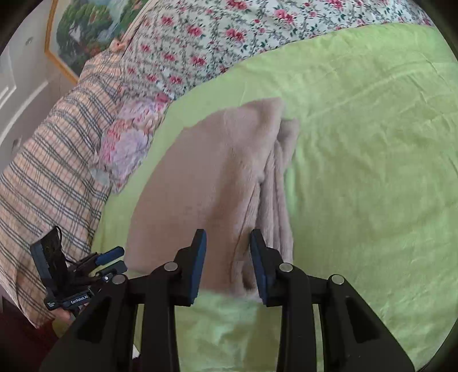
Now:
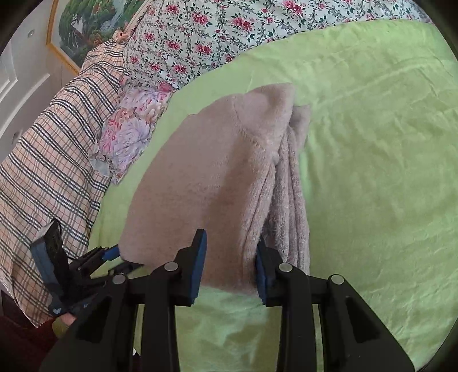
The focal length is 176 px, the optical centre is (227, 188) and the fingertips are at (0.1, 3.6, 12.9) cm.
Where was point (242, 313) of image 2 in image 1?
[234, 314]
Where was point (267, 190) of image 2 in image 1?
[252, 208]
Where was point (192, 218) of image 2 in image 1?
[188, 230]
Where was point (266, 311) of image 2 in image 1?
[255, 313]
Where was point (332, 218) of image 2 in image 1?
[315, 230]
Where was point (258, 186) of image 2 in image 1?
[244, 205]
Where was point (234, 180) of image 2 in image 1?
[225, 199]
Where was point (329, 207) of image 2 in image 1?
[312, 220]
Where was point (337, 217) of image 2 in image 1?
[319, 230]
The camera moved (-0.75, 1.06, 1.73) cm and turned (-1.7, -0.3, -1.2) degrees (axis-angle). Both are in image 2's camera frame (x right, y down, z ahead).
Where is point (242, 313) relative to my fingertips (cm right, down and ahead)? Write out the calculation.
Same point in image 1: (234, 314)
Lens distortion: too large to triangulate
Depth ≈ 12.5 cm
Right of the camera ≈ 1.3 cm
Down from the camera ≈ 10.9 cm
From the fingertips = (right, down, depth) - fingertips = (1.3, 10.9, 12.5) - (0.1, 3.6, 12.9) = (1.2, 7.3, -0.4) cm
Between the fingers? no
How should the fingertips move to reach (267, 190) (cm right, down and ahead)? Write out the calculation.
Same point in image 1: (252, 208)
Lens distortion: small
With the camera's turn undone = (252, 208) rotated by (1.7, 0.3, 1.2) degrees = (252, 203)
Parallax in x = 252 - 267 = -15 px
Pixels from centre = 252 - 227 = 25 px
Depth = (focal length · move right - pixels from centre · move ahead) / parallax = (176 · (-0.75) - 25 · 1.73) / (-15) = (-132 - 43.25) / (-15) = -175.25 / (-15) = 11.7 cm
Right of the camera = (x - centre x) · depth / focal length = (267 - 227) · 11.7 / 176 = 2.7 cm
Down from the camera = (y - centre y) · depth / focal length = (190 - 188) · 11.7 / 176 = 0.1 cm
From the fingertips = (right, down, depth) - fingertips = (2.7, 0.1, 11.7) - (0.1, 3.6, 12.9) = (2.6, -3.5, -1.2) cm
Between the fingers? no
